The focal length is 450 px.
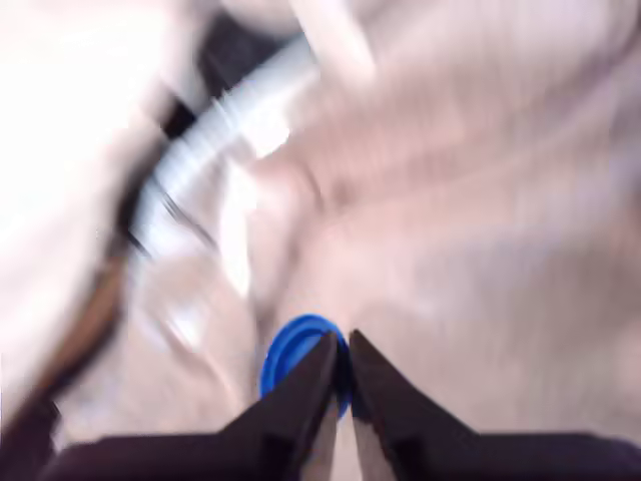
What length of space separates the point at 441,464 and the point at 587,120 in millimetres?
178

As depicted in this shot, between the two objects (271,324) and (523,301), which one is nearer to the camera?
(523,301)

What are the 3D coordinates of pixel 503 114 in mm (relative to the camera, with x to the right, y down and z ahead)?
(78, -55, 199)

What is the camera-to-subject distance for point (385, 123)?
21.9 cm

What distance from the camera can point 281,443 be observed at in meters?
0.068

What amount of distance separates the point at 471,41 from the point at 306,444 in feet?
0.579

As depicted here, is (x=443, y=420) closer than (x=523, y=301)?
Yes

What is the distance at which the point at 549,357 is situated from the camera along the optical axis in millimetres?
167

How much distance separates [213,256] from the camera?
0.693 ft

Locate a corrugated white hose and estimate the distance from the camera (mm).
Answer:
(221,131), 220 mm

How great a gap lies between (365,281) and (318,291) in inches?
0.97

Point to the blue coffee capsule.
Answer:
(291, 351)

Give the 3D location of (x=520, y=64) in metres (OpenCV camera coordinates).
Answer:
(0.084, -0.075, 0.194)

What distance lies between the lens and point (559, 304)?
0.562ft

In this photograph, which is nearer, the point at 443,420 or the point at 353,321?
the point at 443,420

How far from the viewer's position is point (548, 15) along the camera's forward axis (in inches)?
7.27

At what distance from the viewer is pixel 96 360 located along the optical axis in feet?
0.770

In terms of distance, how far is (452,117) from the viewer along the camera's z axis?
0.208 metres
